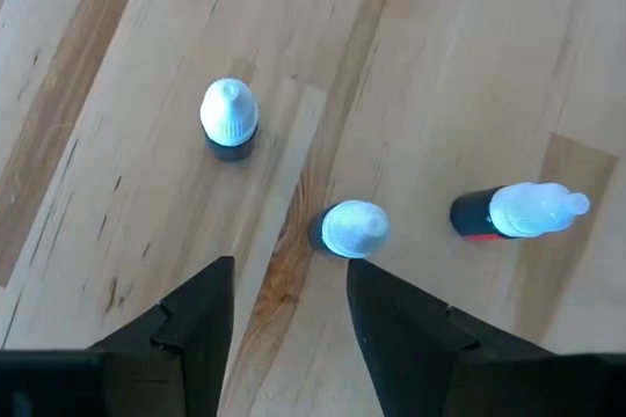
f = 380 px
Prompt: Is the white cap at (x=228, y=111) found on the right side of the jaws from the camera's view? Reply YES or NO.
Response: NO

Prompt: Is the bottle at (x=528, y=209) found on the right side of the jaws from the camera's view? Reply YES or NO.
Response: YES

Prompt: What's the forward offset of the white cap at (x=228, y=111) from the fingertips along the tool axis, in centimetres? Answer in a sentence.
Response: Depth-wise, along the approach, the white cap at (x=228, y=111) lies in front of the fingers by 1.3 centimetres.

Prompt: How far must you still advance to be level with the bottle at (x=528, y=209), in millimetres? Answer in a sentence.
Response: In the pointing direction, the distance still to close between the jaws and the bottle at (x=528, y=209) is 12 millimetres.

